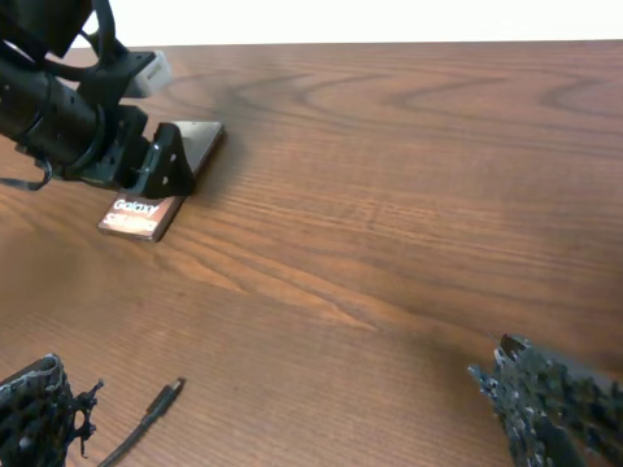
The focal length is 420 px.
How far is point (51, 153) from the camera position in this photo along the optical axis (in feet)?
0.954

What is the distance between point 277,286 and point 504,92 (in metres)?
0.285

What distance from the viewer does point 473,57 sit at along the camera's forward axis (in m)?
0.457

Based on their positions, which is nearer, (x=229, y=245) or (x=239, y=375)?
(x=239, y=375)

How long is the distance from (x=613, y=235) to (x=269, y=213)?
25.8cm

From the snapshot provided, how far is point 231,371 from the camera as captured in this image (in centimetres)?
30.1

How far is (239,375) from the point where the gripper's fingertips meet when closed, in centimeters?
21.9

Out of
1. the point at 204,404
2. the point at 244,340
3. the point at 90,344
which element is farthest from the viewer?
the point at 90,344

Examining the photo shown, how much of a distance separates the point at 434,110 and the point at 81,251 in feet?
1.230

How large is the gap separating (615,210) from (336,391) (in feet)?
0.781

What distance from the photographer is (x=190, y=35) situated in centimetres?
59.0

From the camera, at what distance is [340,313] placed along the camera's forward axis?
31.3cm

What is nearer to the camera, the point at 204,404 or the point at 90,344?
the point at 204,404

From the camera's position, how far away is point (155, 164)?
0.329 meters

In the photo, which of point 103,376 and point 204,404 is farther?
point 103,376

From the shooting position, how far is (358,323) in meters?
0.306

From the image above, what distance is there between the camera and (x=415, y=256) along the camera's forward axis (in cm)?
33.0

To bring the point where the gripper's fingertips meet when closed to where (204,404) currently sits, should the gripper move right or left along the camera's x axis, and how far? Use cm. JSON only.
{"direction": "left", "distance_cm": 6.5}

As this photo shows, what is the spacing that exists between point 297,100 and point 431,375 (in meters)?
0.323

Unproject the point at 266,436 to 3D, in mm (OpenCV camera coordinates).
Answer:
(-29, 132, 271)

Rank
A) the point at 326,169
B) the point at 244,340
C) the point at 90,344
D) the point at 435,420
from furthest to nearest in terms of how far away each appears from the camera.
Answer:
the point at 326,169 > the point at 90,344 > the point at 244,340 > the point at 435,420

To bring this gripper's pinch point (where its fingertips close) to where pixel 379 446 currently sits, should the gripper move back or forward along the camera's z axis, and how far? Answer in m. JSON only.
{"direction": "forward", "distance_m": 0.163}

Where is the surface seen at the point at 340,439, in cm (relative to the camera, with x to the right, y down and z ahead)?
(1.7, 12.7, 26.3)

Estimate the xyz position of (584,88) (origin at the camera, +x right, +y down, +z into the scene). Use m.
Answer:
(0.243, -0.129, 0.400)

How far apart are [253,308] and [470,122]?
260 millimetres

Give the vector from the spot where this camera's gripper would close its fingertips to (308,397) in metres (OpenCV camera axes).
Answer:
(0.007, 0.075, 0.187)

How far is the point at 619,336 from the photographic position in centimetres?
27.3
